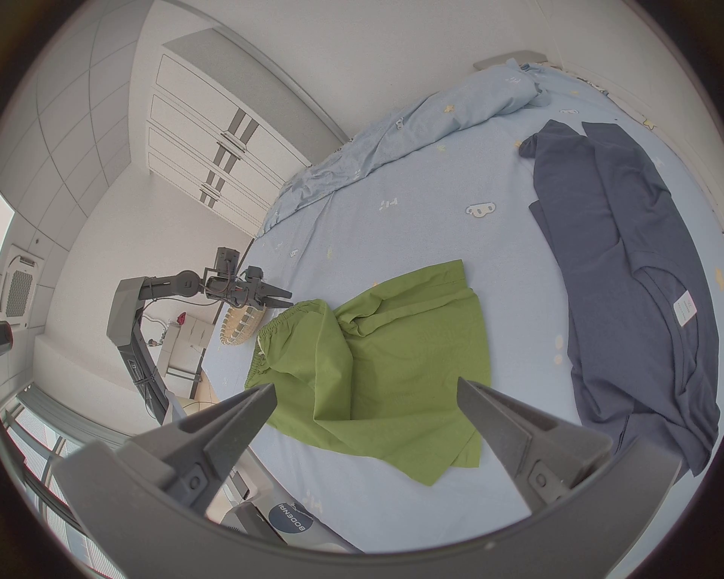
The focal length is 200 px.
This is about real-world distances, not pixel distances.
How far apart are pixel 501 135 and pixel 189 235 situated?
3.423m

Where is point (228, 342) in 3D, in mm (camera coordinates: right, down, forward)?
(-406, 162, 518)

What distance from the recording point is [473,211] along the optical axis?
11.71 inches

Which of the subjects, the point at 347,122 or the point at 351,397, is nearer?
the point at 351,397

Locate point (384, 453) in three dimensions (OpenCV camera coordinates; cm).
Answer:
(2.9, 20.4, 19.9)

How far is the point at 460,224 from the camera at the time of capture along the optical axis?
303mm

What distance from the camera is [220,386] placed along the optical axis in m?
0.636

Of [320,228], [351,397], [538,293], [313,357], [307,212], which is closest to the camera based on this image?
[538,293]

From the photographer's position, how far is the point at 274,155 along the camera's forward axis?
118.3 cm

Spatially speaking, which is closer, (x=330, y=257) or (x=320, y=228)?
(x=330, y=257)

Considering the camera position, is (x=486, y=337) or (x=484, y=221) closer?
(x=486, y=337)

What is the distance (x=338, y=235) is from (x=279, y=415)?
0.457 meters

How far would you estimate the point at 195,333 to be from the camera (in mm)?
2364

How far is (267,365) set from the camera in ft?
1.366

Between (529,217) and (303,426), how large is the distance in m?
0.488

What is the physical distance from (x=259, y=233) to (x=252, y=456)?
4.180 feet

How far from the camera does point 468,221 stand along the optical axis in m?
0.296

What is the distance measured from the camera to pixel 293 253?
68.7 cm

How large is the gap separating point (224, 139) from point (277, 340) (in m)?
1.645

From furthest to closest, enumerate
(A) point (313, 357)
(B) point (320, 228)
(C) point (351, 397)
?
1. (B) point (320, 228)
2. (A) point (313, 357)
3. (C) point (351, 397)

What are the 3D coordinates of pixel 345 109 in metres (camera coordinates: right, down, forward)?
(-0.126, -1.426, 1.200)

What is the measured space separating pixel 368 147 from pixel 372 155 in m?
0.054

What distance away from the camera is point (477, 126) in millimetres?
384
